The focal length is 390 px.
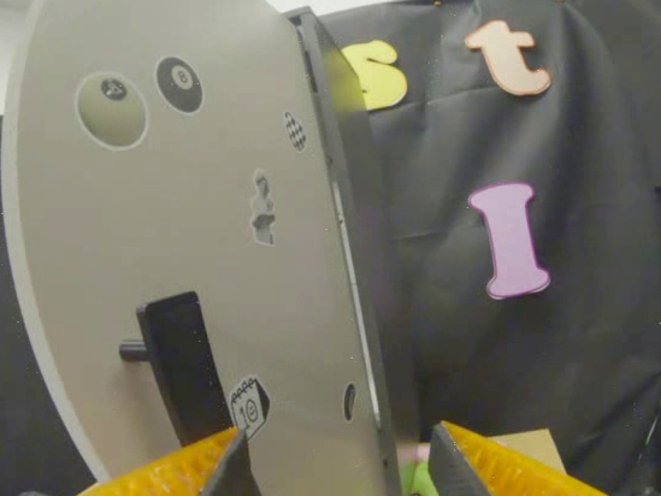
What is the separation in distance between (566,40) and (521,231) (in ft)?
2.326

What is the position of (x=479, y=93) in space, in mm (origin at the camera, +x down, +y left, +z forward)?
(-479, -393, 899)

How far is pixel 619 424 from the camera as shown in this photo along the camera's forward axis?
79.0 cm

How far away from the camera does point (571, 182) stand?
843 mm

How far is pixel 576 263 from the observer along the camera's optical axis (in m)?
0.847

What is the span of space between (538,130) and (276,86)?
80.0 cm

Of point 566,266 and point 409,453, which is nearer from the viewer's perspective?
point 409,453

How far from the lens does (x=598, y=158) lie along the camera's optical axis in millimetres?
814

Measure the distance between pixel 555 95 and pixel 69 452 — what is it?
1.995 m

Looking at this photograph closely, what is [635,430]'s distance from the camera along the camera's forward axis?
2.503 ft

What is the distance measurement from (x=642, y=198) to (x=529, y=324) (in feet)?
1.701

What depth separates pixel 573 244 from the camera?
2.784 feet

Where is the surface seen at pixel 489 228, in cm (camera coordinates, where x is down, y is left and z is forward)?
(-6.2, -39.0, 89.9)

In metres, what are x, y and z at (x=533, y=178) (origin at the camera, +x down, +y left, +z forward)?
(-0.210, -0.510, 0.869)

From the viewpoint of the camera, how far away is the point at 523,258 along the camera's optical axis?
0.875 metres

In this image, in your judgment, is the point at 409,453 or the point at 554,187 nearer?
the point at 409,453

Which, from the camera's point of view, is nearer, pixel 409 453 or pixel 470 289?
pixel 409 453

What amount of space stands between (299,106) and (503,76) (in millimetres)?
783

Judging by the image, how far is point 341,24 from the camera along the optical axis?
0.999 meters

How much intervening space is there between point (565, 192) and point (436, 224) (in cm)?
36.2

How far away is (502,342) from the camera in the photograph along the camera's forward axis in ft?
2.952
